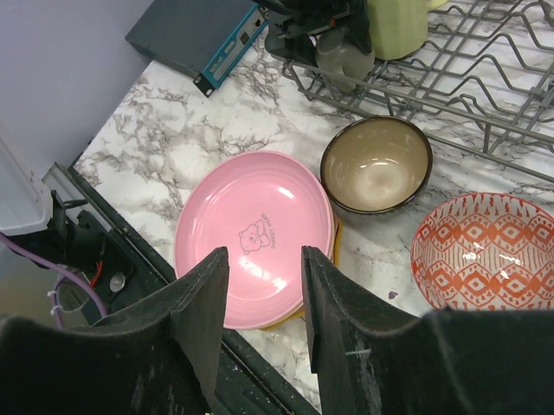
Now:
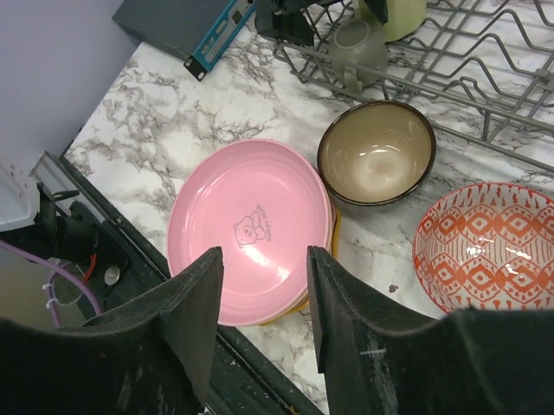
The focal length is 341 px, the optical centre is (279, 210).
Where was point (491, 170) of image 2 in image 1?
[485, 182]
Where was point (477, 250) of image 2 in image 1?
[472, 257]
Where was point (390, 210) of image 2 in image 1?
[389, 220]
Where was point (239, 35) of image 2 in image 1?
[246, 54]
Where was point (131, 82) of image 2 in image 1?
[141, 98]
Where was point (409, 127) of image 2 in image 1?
[406, 142]
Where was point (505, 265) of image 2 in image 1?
[500, 272]
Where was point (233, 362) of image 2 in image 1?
[235, 368]
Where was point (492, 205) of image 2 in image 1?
[486, 214]
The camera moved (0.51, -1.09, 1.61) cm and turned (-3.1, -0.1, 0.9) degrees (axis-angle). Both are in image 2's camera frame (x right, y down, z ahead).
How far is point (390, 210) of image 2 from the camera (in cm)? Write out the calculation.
Same point in image 1: (389, 220)
Lens distortion: small
Without the rotation = (389, 220) rotated by (3.1, 0.1, -0.9) degrees = (390, 200)
Parallax in y = 200 - 210 = -10 px
Pixels from centre = 200 - 210 = -10 px
Depth = (focal length * move down - pixels from centre * move ahead) / parallax = (341 * (-1.09) - (-10) * 1.61) / (-10) = (-371.69 - (-16.1)) / (-10) = -355.59 / (-10) = 35.6 cm
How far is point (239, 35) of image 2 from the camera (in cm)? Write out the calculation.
Same point in image 1: (246, 54)
Lens distortion: small
Without the rotation = (246, 54) rotated by (3.1, 0.1, -0.9) degrees = (243, 32)
Parallax in x = 243 - 239 = 4 px, too small to triangulate
Estimated depth ≈ 55.5 cm
